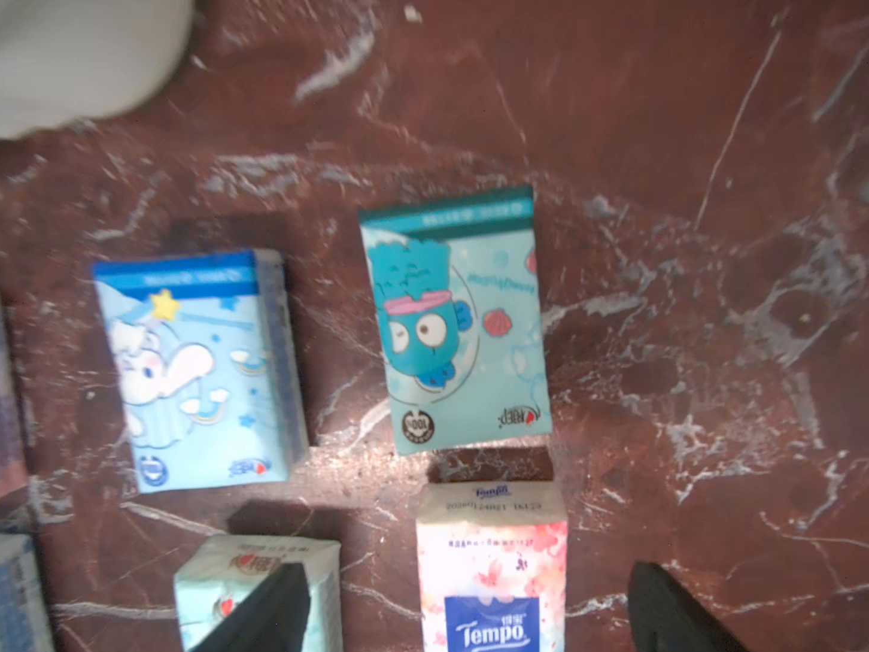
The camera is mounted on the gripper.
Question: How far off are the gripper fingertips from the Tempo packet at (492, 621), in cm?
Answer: ~6.2 cm.

